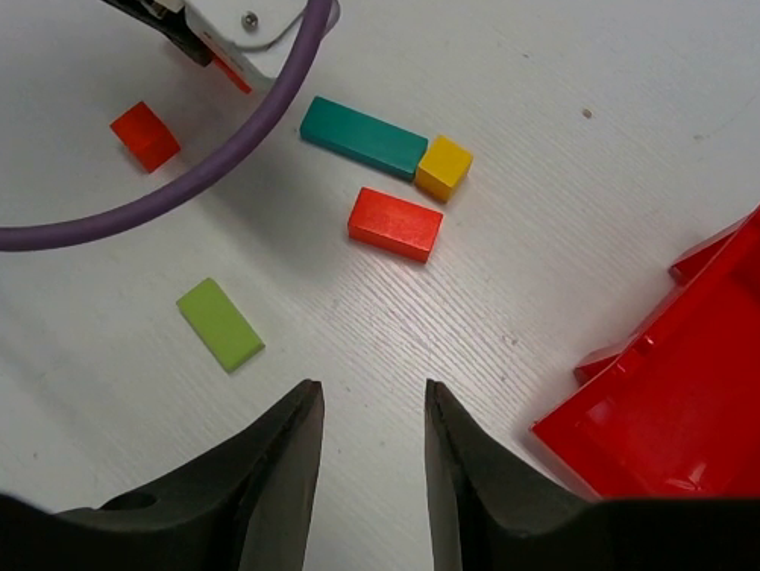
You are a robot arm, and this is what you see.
Query: Starting from the short red block at pixel (x=395, y=225), which way in the image do you go to reach the red plastic tray at pixel (x=742, y=389): up or down?
Result: Down
Query: Answer down or up: on screen, which way is the green bar at pixel (x=334, y=126) from the red plastic tray at pixel (x=742, y=389)?
Result: Up
Query: Pretend the robot grabs the short red block at pixel (x=395, y=225) and brings it to the red plastic tray at pixel (x=742, y=389). Does the gripper carry it left or right in the frame?
Result: Right
Query: hey, is the gripper to the right of the green bar at pixel (x=334, y=126) right now? Reply YES or NO.
Result: YES
